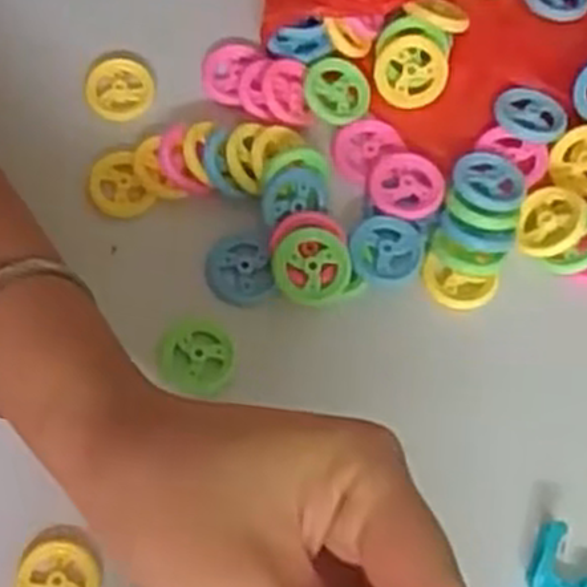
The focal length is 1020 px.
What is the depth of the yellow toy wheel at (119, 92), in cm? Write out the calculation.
Edges: (84, 87), (156, 87)
Physical span ~ 3.1 cm
Span in pixels = 156 - 84 = 72 px
Distance from the camera = focal length * physical span / span in pixels = 1020 * 3.1 / 72 = 43.9 cm
